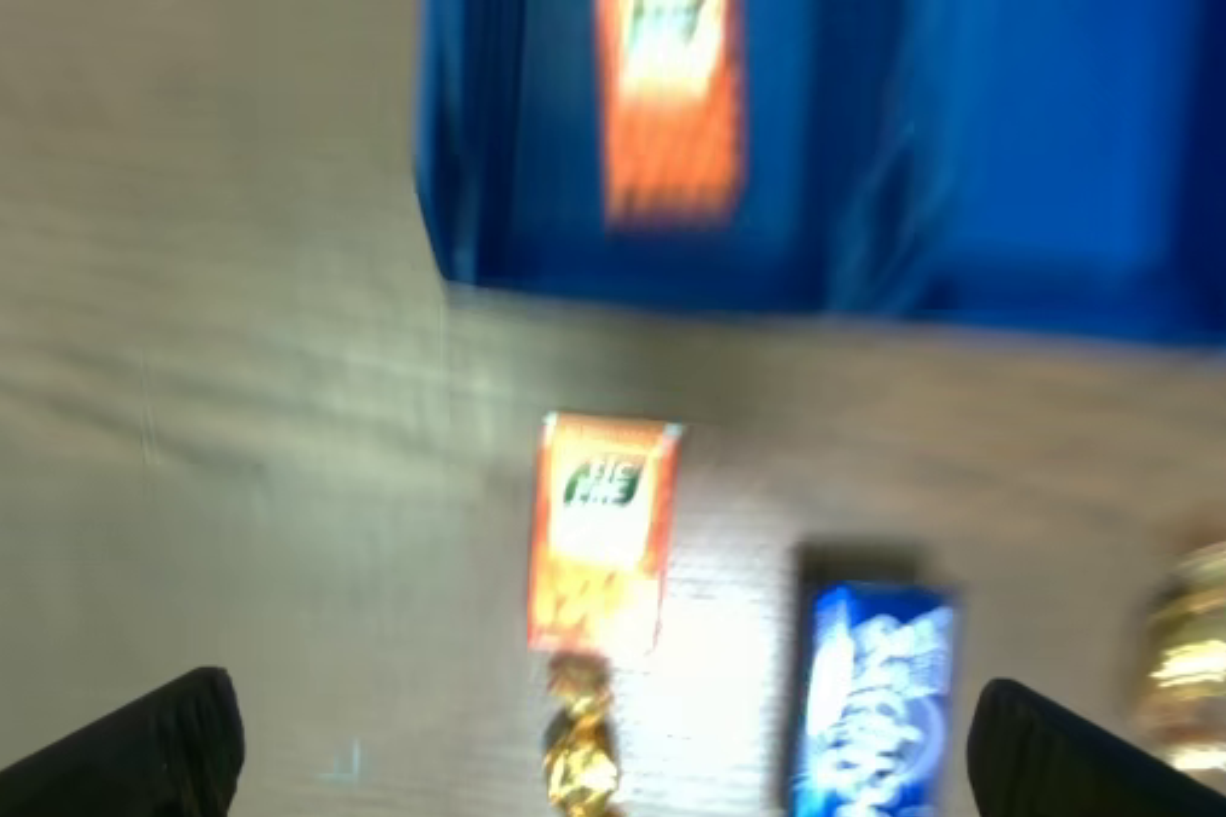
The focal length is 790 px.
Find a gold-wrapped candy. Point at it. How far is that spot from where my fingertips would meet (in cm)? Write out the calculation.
Where the fingertips would meet: pixel (589, 727), depth ≈ 9.6 cm
Gold-wrapped candy: pixel (581, 740), depth ≈ 23.8 cm
Forward = object depth − fingertip depth = 23.8 − 9.6 = 14.2 cm
Right of the fingertips ≈ -0.2 cm
Down from the fingertips ≈ 5.7 cm
Total distance = √(forward² + right² + down²) = √(14.2² + (-0.2)² + 5.7²) = 15.3 cm
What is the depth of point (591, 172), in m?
0.232
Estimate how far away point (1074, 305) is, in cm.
22.8
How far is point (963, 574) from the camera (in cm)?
24.0
